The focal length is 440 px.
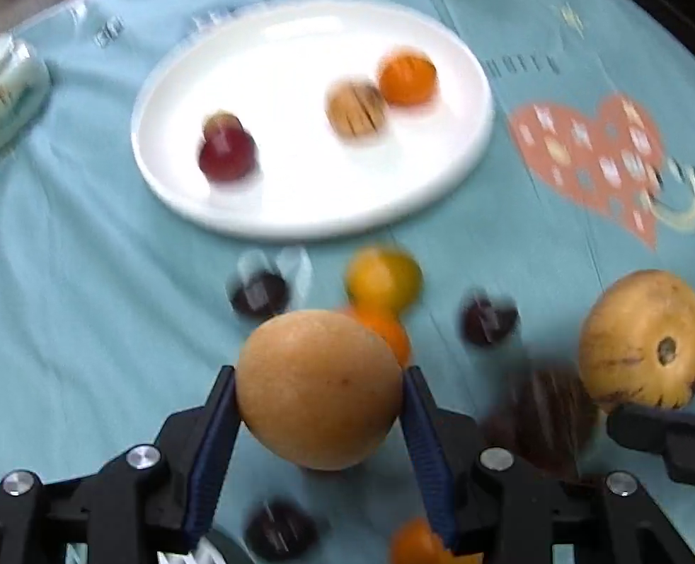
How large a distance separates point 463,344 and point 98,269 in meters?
0.232

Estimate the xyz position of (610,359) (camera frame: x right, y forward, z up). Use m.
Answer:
(0.073, 0.103, -0.022)

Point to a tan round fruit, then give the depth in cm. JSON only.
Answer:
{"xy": [319, 389], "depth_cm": 10.0}

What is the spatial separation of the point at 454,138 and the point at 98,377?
0.270m

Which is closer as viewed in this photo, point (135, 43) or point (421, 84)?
point (421, 84)

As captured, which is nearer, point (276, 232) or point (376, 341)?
point (376, 341)

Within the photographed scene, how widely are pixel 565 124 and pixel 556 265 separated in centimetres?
12.6

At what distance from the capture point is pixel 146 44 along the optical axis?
14.24 inches

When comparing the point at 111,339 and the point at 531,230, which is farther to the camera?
the point at 531,230

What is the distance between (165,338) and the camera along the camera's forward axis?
23.4 centimetres

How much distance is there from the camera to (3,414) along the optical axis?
0.210 metres

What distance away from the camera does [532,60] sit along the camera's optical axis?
0.323 m

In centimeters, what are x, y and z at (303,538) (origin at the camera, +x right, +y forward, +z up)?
(-1.9, 17.5, -11.9)

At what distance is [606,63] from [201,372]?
42.4cm

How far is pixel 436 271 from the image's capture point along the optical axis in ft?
0.809

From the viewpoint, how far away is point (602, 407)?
0.358 ft

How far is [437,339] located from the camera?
9.13 inches

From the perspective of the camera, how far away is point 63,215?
10.72 inches

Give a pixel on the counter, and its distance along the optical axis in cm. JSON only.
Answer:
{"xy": [71, 255], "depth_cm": 25.9}
